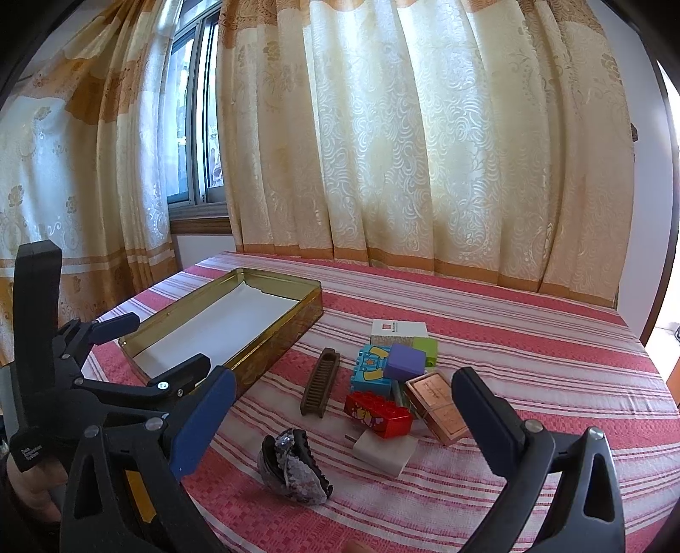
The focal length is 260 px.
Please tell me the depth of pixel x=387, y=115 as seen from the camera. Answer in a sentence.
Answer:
In this image, the depth of pixel x=387, y=115 is roughly 0.440 metres.
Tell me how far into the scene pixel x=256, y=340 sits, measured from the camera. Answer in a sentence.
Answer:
The distance between the lens and pixel x=256, y=340 is 0.281 metres.
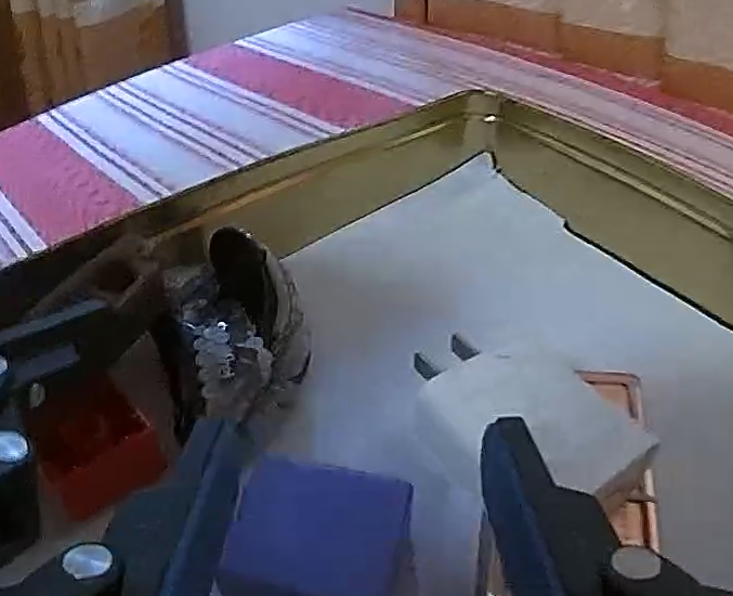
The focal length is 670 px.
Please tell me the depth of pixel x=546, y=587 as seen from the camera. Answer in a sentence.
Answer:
In this image, the depth of pixel x=546, y=587 is roughly 0.073 metres.
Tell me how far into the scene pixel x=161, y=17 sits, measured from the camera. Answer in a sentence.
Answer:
The distance between the lens and pixel x=161, y=17 is 0.815 metres.
